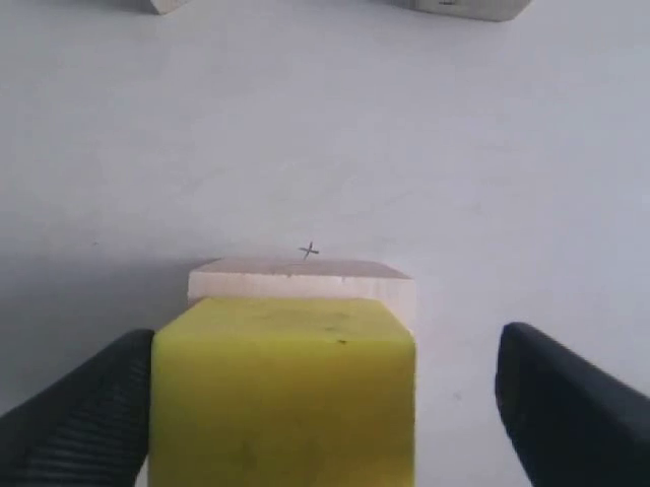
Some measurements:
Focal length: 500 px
**Looking at this photo, is the spot at pixel (39, 117) or the spot at pixel (602, 422) farther from where the picture was taken? Answer in a sentence.**
Ranking the spot at pixel (39, 117) and the spot at pixel (602, 422) by depth, the farther comes out as the spot at pixel (39, 117).

**Say which is nearer to the lens: the spot at pixel (224, 63) or the spot at pixel (371, 324). Answer in a sentence.**
Between the spot at pixel (224, 63) and the spot at pixel (371, 324), the lens is nearest to the spot at pixel (371, 324).

**How far is the spot at pixel (302, 75) from where the picture was taken? Answer in a sentence.**
The distance from the camera to the spot at pixel (302, 75) comes out to 251 mm.

**Distance of the spot at pixel (163, 18) from the lens? Answer in a sentence.**
Relative to the camera, the spot at pixel (163, 18) sits at a depth of 249 mm.

**What's the depth of the spot at pixel (498, 273) in this frame? Answer in a sentence.**
From the look of it, the spot at pixel (498, 273) is 254 mm from the camera.

